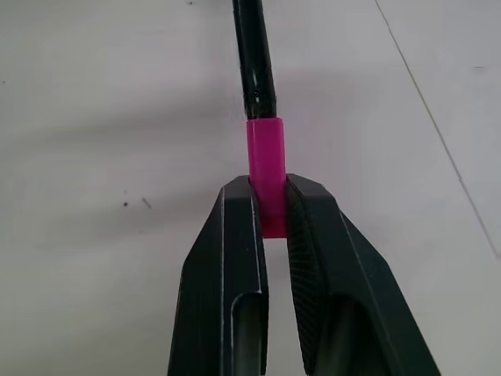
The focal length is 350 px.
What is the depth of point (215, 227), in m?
0.07
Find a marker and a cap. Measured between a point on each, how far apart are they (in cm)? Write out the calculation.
Marker: at (251, 41), depth ≈ 9.4 cm
Cap: at (268, 160), depth ≈ 9.1 cm
Offset in the image plane ≈ 3.3 cm
Depth offset = 9.4 - 9.1 = 0.3 cm
Straight-line distance = √(offset in the image plane² + depth offset²) = √(3.3² + 0.3²) = 3.3 cm
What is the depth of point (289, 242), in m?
0.09
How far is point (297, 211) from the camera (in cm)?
7.5
